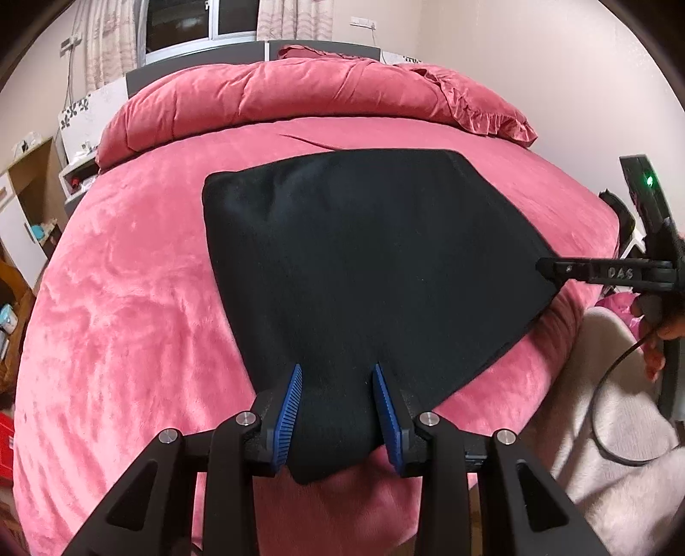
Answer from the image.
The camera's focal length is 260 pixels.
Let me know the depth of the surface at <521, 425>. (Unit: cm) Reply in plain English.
The distance between the lens and the surface at <521, 425> is 15.1 centimetres.
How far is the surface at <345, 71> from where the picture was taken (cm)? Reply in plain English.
From where the picture was taken, the surface at <345, 71> is about 56.6 centimetres away.
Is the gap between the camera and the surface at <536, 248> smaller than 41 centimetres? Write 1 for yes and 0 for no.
1
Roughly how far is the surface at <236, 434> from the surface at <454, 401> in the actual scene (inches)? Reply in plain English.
As the crow flies, the surface at <236, 434> to the surface at <454, 401> is 6.0 inches.
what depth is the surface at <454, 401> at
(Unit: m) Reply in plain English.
The z-distance from the camera to the surface at <454, 401> is 0.162 metres.
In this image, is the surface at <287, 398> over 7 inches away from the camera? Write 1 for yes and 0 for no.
0
